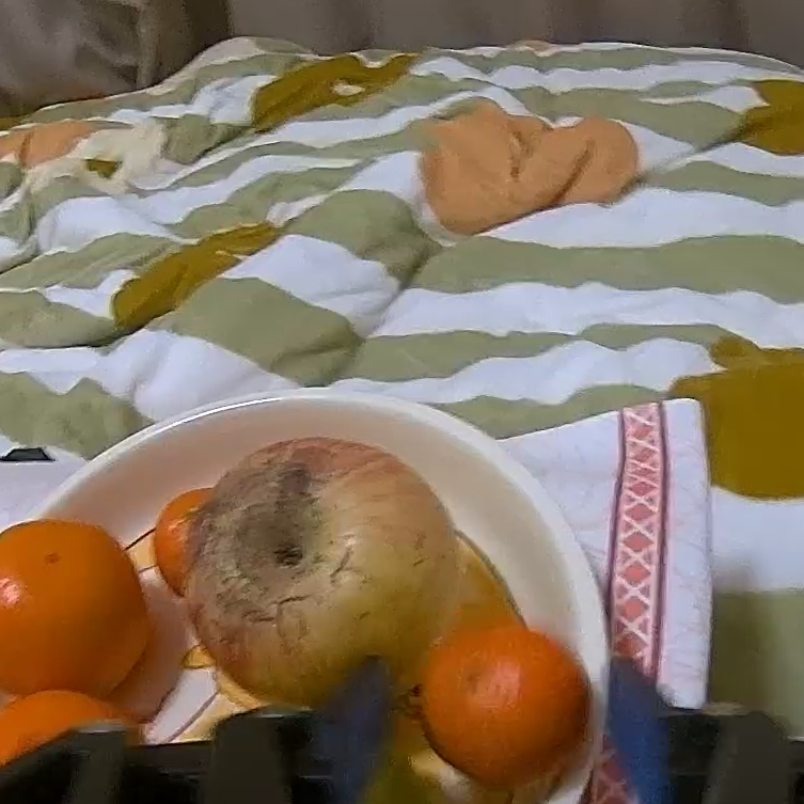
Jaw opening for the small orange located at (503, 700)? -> Maybe 3.9 centimeters.
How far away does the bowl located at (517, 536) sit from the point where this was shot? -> It's roughly 22.4 centimeters from the lens.
